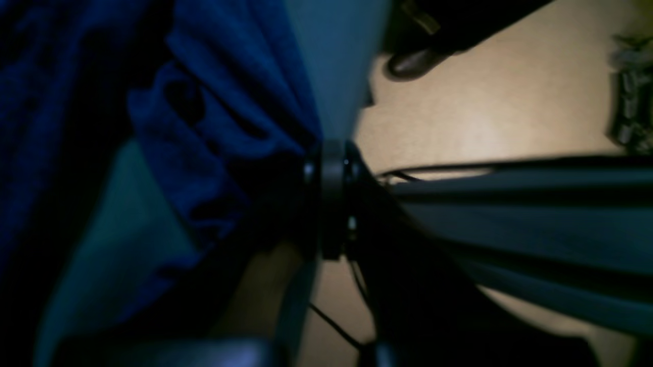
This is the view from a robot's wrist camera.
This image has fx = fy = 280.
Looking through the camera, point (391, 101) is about 1.00 metres away.
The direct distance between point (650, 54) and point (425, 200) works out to 1.97 metres.
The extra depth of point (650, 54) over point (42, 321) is 1.20 metres.
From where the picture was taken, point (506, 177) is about 0.14 metres away.
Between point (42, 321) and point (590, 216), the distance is 0.21 metres.
